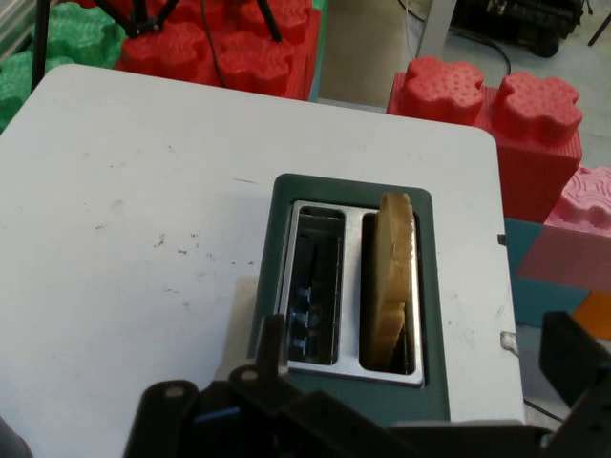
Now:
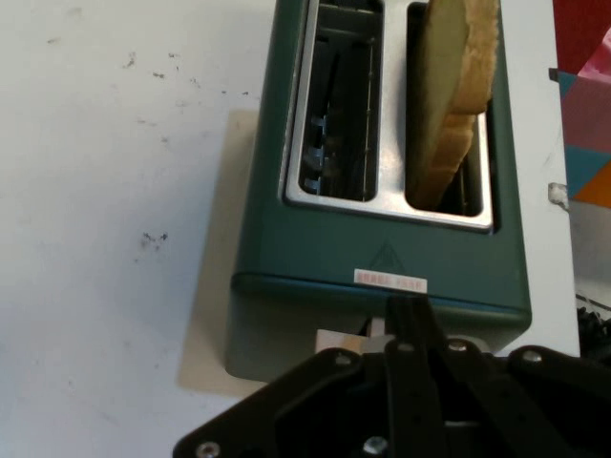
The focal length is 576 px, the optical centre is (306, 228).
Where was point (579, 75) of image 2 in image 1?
[546, 224]
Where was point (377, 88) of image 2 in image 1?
[340, 277]
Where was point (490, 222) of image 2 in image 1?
[421, 379]
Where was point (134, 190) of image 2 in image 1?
[160, 347]
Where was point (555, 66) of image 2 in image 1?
[502, 232]
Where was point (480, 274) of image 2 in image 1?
[413, 419]
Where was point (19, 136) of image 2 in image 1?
[71, 306]
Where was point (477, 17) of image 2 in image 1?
[399, 239]
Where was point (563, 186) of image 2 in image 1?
[512, 334]
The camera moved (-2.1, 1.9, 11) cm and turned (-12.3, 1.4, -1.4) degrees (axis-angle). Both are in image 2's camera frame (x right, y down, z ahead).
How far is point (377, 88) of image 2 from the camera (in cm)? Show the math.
In image 1: (340, 277)
Lens distortion: small
With the camera's turn undone = (340, 277) rotated by (12.3, -1.4, 1.4) degrees = (326, 153)
Shift in y = 153 - 88 = 65 px
Pixels from centre = 153 - 228 = -75 px
Depth = (focal length × move down - pixels from centre × move ahead) / shift = (576 × 1.9 - (-75) × 11) / 65 = (1094.4 - (-825)) / 65 = 1919.4 / 65 = 29.5 cm
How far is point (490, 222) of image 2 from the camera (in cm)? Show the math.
In image 1: (421, 379)
Lens distortion: small
With the camera's turn undone = (421, 379) rotated by (12.3, -1.4, 1.4) degrees = (401, 254)
Shift in x = 401 - 490 = -89 px
Pixels from centre = 401 - 306 = 95 px
Depth = (focal length × move right - pixels from centre × move ahead) / shift = (576 × (-2.1) - 95 × 11) / (-89) = (-1209.6 - 1045) / (-89) = -2254.6 / (-89) = 25.3 cm
